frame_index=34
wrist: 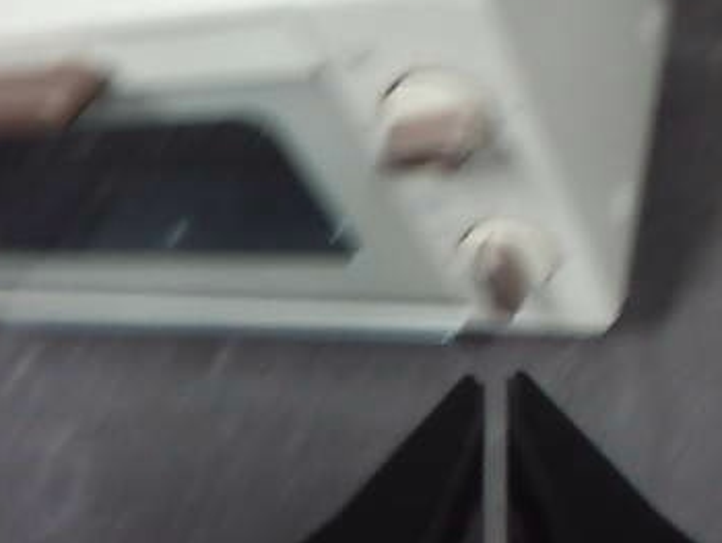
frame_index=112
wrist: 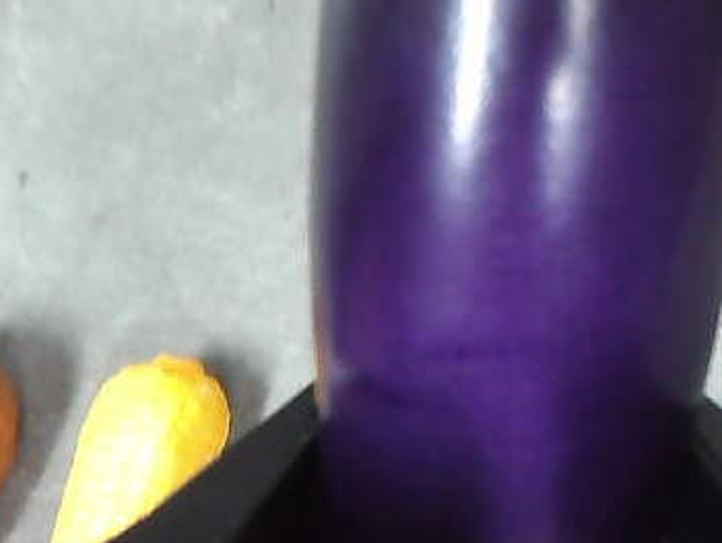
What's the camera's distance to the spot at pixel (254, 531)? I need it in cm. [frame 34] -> Its depth is about 41.4 cm.
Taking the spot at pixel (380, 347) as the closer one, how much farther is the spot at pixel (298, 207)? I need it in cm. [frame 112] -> Something like 28.2 cm.
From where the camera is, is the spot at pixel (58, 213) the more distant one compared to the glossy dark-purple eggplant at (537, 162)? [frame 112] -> yes
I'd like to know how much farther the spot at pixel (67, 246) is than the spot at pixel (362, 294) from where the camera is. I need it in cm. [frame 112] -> Something like 31.1 cm.
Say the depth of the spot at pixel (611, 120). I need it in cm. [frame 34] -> Roughly 36.1 cm.
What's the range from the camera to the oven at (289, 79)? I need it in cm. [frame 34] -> 30.4 cm.
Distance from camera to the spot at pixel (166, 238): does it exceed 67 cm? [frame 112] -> no
